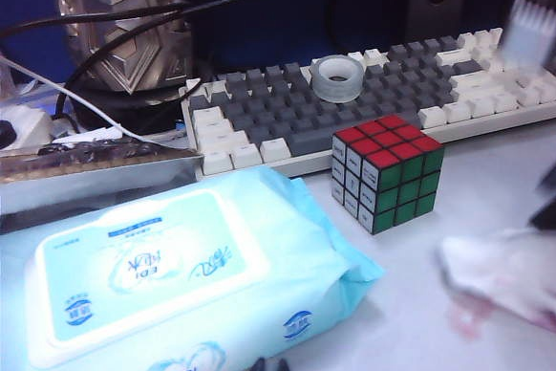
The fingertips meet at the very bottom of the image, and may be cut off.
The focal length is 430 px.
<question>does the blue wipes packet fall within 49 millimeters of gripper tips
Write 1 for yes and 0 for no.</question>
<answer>0</answer>
